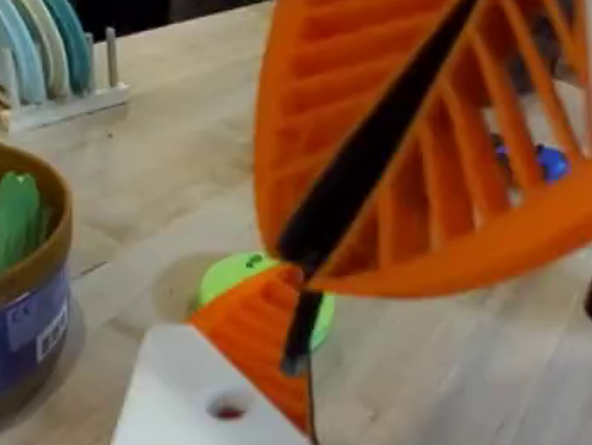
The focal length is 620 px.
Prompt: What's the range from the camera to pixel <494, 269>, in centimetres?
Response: 11.5

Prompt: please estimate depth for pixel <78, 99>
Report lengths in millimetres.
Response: 599

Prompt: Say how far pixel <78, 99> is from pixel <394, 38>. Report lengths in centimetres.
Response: 52.6

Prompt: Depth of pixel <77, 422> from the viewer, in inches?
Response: 12.7

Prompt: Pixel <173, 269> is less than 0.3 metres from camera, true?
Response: no

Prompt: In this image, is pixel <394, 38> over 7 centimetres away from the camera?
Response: yes

